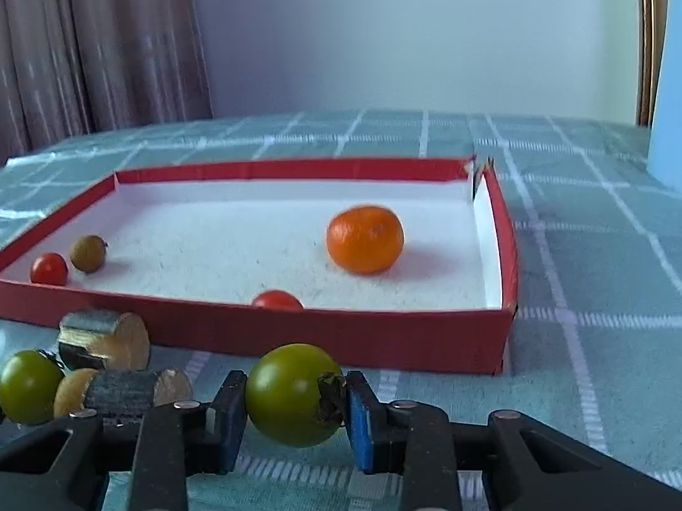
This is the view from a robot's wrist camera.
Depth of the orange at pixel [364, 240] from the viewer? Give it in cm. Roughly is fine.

about 26 centimetres

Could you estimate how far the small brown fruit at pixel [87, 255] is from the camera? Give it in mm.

about 302 millimetres

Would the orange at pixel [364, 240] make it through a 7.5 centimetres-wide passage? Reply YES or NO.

YES

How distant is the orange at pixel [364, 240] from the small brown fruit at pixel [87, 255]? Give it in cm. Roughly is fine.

about 19 centimetres

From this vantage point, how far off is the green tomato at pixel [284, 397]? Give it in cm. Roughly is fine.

about 12 centimetres

